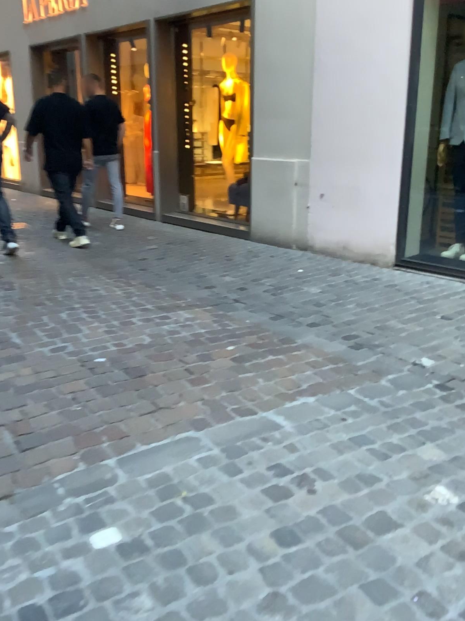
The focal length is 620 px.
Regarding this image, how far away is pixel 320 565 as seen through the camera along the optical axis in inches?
69.3

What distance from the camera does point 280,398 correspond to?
2805mm

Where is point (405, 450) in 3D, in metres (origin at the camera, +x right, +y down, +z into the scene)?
(0.66, 0.53, 2.37)

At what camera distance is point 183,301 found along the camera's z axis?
4295 mm

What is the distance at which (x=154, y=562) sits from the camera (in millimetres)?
1781

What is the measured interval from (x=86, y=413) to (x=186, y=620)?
1241 millimetres

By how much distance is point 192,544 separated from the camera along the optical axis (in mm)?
1849

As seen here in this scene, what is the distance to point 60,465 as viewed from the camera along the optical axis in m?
2.27

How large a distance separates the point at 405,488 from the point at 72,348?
6.45 feet

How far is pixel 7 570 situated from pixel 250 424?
109cm

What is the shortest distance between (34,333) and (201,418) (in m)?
1.48

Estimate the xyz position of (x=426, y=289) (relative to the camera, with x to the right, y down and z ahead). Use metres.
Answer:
(1.45, -0.16, 4.62)

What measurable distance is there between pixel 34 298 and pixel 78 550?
2.81m

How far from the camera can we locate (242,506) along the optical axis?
6.63 ft

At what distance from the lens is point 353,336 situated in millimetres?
3627

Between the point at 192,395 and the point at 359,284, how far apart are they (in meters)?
2.35

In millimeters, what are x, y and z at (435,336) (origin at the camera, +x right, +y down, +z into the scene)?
(1191, 153, 3633)

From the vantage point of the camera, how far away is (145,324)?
378 centimetres
